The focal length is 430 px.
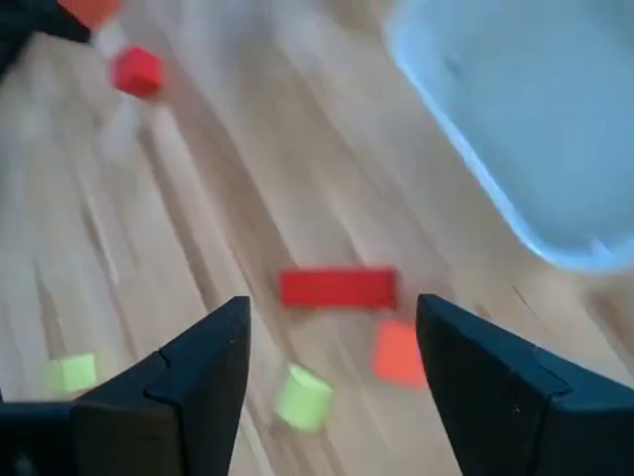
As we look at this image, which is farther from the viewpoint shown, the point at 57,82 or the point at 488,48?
the point at 57,82

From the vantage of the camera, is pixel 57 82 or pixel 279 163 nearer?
pixel 279 163

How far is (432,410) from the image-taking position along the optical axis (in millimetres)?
253

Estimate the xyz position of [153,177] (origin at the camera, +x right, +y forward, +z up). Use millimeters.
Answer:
(-146, 375, 54)

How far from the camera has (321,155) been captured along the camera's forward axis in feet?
0.983

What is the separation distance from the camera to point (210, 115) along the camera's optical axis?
1.148 ft

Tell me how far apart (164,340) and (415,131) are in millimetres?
258

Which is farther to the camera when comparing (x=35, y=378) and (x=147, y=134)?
(x=35, y=378)

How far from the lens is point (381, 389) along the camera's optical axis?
0.268m

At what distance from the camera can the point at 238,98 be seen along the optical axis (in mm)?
337

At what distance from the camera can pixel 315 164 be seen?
30.1 cm

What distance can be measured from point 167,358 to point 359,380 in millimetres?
223

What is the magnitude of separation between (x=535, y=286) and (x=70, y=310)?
1.351 ft

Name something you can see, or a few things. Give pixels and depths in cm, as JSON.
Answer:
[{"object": "red bar", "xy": [338, 287], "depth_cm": 27.0}, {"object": "orange block", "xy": [398, 353], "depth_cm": 23.3}, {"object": "yellow-green block", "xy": [303, 396], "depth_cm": 27.2}]

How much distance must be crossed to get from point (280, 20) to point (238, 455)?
328mm

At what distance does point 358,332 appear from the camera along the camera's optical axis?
0.910 feet

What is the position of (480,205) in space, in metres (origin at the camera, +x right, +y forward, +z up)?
(0.093, 0.249, 0.019)

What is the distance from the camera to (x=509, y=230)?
0.797 feet
